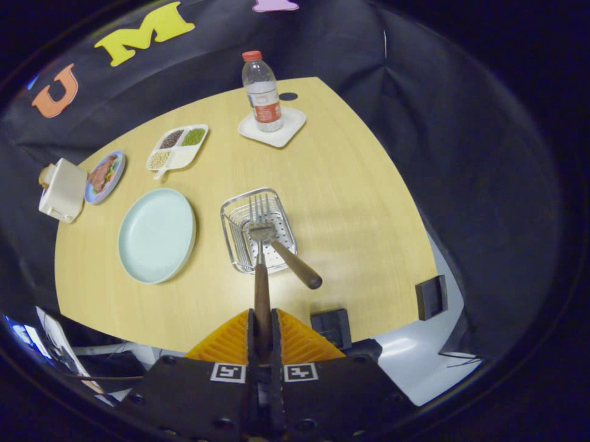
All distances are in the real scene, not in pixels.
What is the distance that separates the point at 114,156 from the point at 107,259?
0.405 meters

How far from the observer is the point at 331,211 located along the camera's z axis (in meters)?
0.330

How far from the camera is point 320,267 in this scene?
292mm

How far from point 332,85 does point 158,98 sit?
0.734 metres

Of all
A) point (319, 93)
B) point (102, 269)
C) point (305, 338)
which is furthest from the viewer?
point (319, 93)

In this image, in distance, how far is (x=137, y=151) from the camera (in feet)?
1.450

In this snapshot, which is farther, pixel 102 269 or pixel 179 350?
pixel 102 269

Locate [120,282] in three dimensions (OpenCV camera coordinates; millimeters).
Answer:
(-387, 161, 293)

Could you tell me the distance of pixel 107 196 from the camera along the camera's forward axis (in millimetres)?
383

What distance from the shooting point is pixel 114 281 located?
29.4 centimetres

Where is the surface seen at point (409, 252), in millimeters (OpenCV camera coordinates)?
(198, 58, 295)

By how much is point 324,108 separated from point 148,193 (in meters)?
0.495

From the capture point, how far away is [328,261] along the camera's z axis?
0.295 m

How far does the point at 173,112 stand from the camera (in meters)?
0.514

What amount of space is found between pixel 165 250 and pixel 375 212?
396 millimetres

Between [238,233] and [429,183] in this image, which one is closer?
[238,233]

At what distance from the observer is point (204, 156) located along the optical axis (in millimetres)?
401
